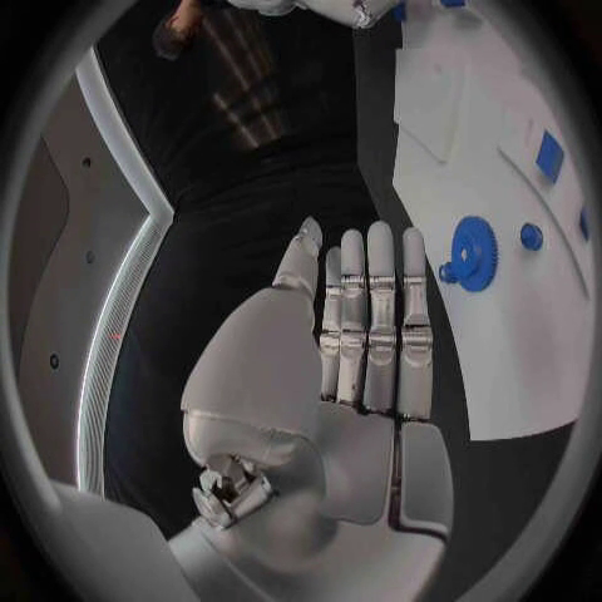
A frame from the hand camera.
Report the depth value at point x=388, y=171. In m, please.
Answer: approx. 0.320m
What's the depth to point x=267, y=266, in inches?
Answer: approx. 32.5in
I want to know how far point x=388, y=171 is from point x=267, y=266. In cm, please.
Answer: approx. 63.6cm
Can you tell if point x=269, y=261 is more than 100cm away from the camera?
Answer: no
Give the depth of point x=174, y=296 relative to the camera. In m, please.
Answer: approx. 0.900m
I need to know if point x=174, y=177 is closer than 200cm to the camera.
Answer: yes
